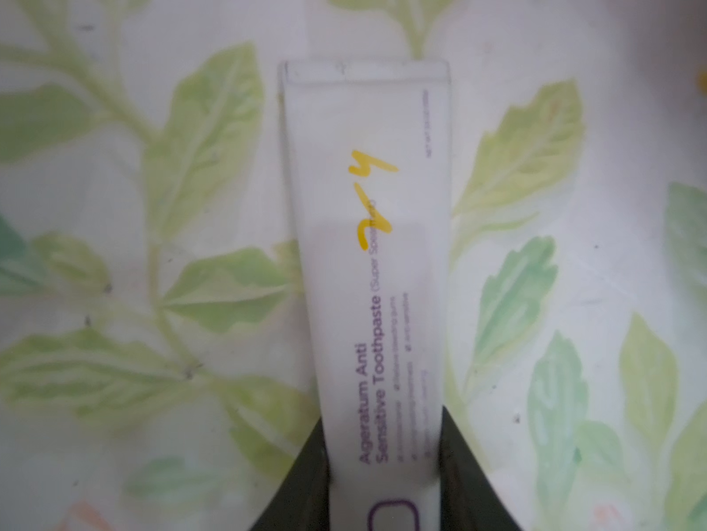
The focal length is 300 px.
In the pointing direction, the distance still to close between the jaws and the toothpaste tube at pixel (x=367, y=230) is 0.7 inches.
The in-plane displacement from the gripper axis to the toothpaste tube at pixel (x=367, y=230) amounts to 0.3 inches to the left and 2.2 inches up.
